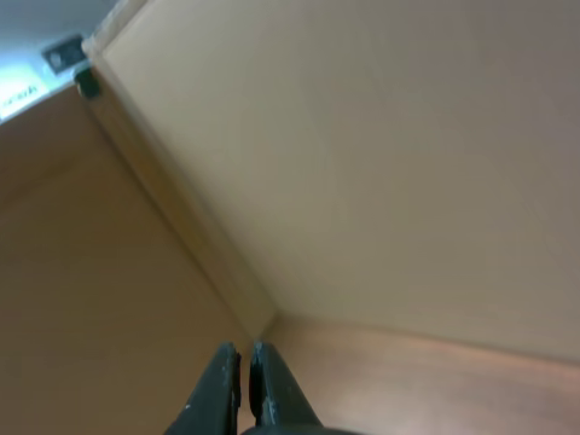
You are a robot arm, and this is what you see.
which one closer to camera, the spot at pixel 185,219 or the spot at pixel 6,336?
=> The spot at pixel 6,336
Of the spot at pixel 22,24 and the spot at pixel 92,270, which one is farther from the camera?
=> The spot at pixel 22,24
From this vantage point, how far off is the spot at pixel 326,92? Use mm.
=> Roughly 555 millimeters
